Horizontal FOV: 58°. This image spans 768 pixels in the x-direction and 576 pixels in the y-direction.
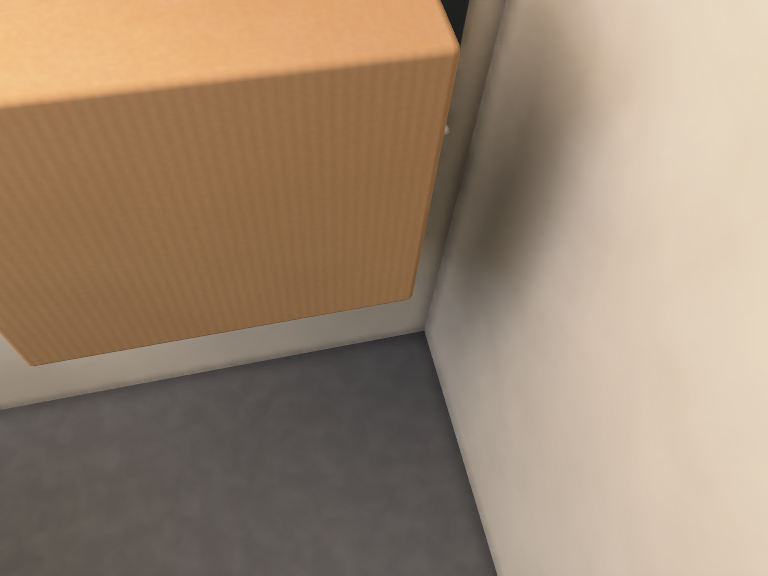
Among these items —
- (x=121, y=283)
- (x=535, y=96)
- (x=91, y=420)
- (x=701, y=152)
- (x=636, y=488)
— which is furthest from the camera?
(x=91, y=420)

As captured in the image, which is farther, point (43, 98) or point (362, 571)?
point (362, 571)

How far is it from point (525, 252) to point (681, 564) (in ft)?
1.390

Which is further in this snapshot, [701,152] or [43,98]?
[701,152]

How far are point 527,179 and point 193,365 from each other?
2.985ft

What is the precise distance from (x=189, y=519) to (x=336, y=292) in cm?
82.7

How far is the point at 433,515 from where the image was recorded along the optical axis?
1420mm

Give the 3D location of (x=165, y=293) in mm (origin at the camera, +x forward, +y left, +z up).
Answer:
(702, 220, -6)

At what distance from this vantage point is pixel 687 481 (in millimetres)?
652

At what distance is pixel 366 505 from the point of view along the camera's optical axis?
1.422 meters

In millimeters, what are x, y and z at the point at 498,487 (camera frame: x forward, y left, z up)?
(1260, -207, -360)

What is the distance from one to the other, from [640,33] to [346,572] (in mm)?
1117

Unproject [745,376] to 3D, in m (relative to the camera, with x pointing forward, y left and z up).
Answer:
(0.546, -0.283, -0.069)

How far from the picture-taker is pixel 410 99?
550 mm

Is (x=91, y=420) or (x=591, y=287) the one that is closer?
(x=591, y=287)

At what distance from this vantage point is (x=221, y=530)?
1.379m

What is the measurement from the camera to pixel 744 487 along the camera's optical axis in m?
0.571

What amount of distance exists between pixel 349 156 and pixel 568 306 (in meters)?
0.380

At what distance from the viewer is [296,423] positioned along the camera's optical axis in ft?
4.925

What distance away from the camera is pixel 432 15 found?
1.748 feet

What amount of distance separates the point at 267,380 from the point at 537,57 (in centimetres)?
98.0

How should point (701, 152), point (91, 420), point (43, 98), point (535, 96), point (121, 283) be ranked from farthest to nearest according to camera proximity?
point (91, 420)
point (535, 96)
point (121, 283)
point (701, 152)
point (43, 98)

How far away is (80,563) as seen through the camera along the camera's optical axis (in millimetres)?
1332
